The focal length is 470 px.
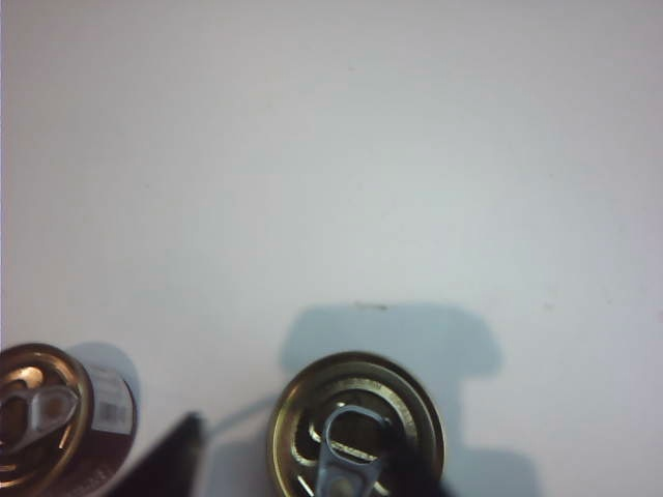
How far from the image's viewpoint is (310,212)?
0.228 metres

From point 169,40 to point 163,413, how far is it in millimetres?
230

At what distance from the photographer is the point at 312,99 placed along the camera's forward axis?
259mm

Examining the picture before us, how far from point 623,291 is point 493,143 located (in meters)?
0.087

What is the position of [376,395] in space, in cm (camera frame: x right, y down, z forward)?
(1.2, 4.7, 14.9)

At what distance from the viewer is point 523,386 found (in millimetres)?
177

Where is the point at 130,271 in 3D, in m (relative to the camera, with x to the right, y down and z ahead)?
(-0.101, 0.012, 0.231)

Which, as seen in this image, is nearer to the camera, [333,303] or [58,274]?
[333,303]

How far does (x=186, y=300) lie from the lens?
0.218 m

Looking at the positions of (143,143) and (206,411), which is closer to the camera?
(206,411)

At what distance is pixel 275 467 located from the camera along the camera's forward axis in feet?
0.477

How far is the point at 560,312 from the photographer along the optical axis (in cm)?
18.7

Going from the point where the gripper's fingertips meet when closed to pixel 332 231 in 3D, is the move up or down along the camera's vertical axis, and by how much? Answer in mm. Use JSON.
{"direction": "up", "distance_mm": 45}

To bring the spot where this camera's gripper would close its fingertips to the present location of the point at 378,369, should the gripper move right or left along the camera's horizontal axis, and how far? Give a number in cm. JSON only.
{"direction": "right", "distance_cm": 2.2}

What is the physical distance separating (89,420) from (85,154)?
0.548 feet

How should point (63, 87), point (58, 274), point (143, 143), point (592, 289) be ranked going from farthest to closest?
point (63, 87) → point (143, 143) → point (58, 274) → point (592, 289)

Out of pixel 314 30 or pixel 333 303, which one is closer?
pixel 333 303

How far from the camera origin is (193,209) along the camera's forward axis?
241 millimetres

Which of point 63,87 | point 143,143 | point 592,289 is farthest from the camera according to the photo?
point 63,87

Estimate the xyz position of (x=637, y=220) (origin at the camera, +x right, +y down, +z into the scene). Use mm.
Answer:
(125, -11, 198)

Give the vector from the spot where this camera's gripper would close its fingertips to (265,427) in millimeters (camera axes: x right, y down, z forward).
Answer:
(-20, 34, 92)

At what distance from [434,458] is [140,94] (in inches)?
10.20

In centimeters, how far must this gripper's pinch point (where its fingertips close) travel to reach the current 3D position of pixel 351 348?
10.1

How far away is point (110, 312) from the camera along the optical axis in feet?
0.730

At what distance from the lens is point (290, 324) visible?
20.4 centimetres

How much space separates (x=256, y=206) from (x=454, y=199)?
96 mm

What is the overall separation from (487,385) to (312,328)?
0.241ft
